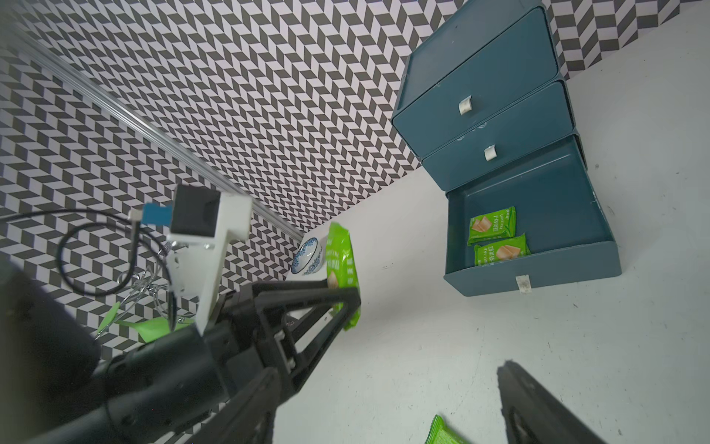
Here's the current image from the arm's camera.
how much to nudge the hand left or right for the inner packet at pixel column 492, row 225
Right 18.2cm
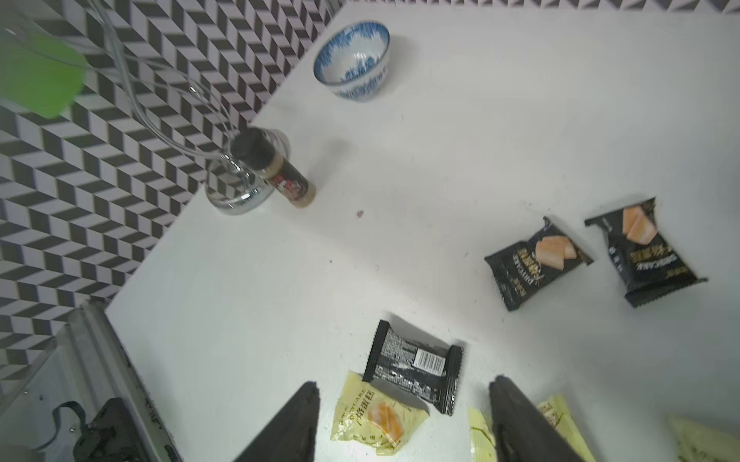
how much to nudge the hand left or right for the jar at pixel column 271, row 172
Left 14.7cm
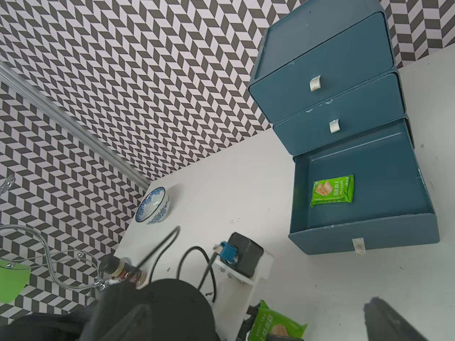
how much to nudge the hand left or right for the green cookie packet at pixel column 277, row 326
Right 4.1cm
